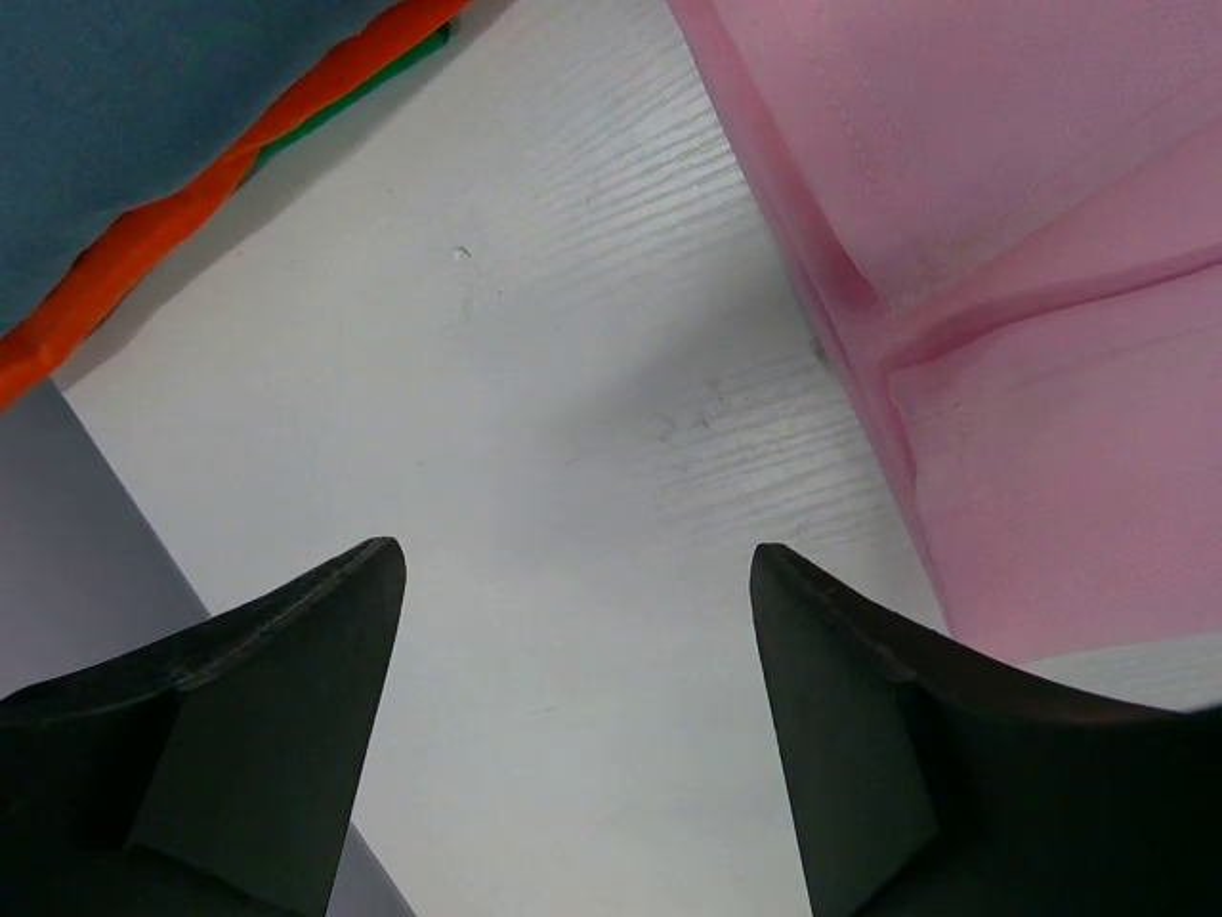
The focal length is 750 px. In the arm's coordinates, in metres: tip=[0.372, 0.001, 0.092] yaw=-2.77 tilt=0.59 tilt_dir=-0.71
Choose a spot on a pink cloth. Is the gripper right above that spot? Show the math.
Pink cloth: pixel (986, 180)
Spot straight below the gripper: (665, 438)
Error right in the image ~ 0.073 m
Error up in the image ~ 0.071 m
Image right, in the arm's axes = (cos(yaw), sin(yaw)) = (cos(-2.77), sin(-2.77)) = (-0.932, -0.363)
Image up, in the arm's axes = (-sin(yaw), cos(yaw)) = (0.363, -0.932)
Move = error right * image right + error up * image up = 0.073 * (-0.932, -0.363) + 0.071 * (0.363, -0.932) = (-0.042, -0.093) m
Target = tip + move = (0.372, 0.001) + (-0.042, -0.093) = (0.330, -0.092) m
Distance to move = sqrt((-0.042)**2 + (-0.093)**2) = 0.102 m
Lined up (within 0.02 m)? 0.102 >= 0.02, so no
